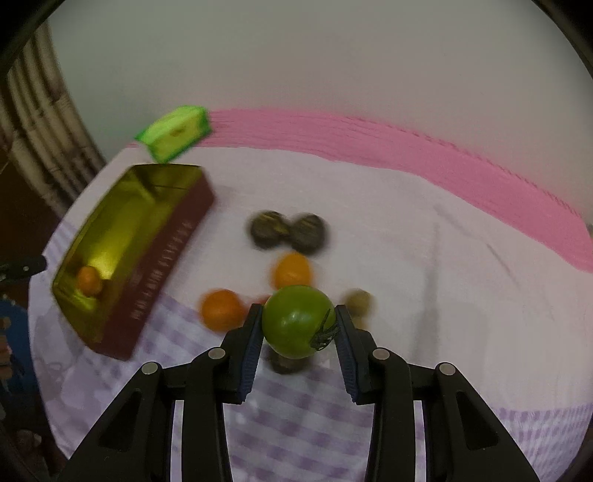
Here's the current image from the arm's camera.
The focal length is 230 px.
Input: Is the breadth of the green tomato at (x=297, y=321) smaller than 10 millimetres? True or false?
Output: False.
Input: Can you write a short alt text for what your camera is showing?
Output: A black two-fingered gripper holds a round fruit-like item above a cloth-covered table with an open box on it.
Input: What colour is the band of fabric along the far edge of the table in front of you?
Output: Pink
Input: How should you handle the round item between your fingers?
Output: Hold it with a gentle, steady grip so it is neither bruised nor dropped.
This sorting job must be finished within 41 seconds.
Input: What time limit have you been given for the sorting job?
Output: 41 seconds
